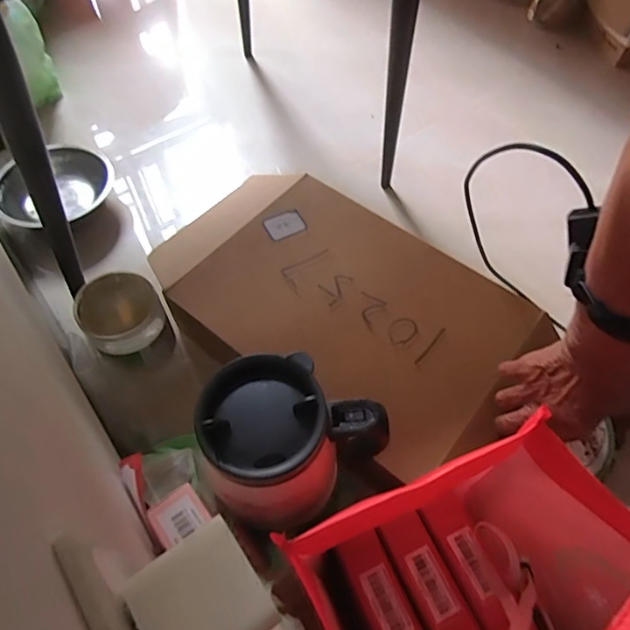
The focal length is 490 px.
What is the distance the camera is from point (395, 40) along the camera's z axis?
23.38 inches

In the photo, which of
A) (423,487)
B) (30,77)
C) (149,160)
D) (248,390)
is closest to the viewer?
(423,487)

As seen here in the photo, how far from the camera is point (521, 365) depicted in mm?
438

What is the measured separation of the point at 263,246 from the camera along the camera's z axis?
0.604m

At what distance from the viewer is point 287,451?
0.311m

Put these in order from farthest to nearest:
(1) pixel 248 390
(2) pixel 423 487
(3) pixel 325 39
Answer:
(3) pixel 325 39, (1) pixel 248 390, (2) pixel 423 487

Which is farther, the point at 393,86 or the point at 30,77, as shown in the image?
the point at 30,77

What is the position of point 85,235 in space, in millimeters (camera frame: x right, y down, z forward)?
(-324, -112, 696)

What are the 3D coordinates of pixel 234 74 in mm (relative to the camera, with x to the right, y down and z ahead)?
(-209, -626, 1286)

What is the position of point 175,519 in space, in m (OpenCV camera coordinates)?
(-0.091, 0.133, 0.321)

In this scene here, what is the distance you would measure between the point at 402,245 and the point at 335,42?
691mm

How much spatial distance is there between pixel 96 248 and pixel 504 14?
0.997 metres

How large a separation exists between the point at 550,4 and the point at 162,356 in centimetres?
105.8

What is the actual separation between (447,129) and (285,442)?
724 mm

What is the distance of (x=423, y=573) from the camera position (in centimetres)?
35.3

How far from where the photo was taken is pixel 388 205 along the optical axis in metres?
0.781

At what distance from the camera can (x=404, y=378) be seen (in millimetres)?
503

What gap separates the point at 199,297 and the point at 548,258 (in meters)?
0.487

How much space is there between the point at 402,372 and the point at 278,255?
0.208m

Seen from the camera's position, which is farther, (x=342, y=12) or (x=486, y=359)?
(x=342, y=12)

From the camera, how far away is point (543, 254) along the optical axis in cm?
70.4

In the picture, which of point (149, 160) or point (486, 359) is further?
point (149, 160)

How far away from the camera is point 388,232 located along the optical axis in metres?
0.614
